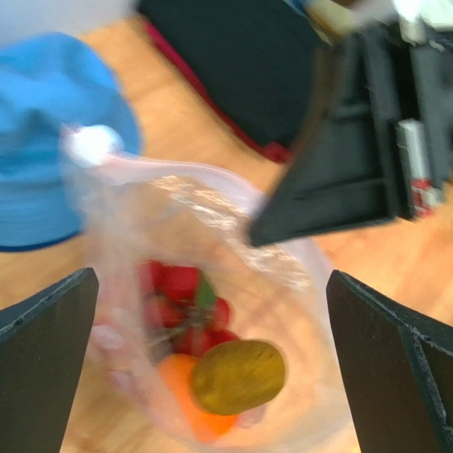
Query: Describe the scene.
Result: A translucent plastic bag stands open on a light wooden surface, holding red, orange and brownish-green items that look like fruit or vegetables. Behind it are a blue hat-like item and a dark cloth item with red edging. Dark gripper parts show at the lower corners, and another black mechanical part reaches in from the upper right.
Query: how far are the fingertips from the blue bucket hat near (18,142), in m? Leave out the unit.
Result: 0.299
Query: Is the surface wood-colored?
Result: Yes, it's light wood-colored.
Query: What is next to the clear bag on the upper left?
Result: A blue fabric item that looks like a hat is next to the bag.
Query: Relative to my fingertips, how far to the side is the olive-brown fruit near (237,376), in m? Leave out the unit. Positive means right.
Result: 0.016
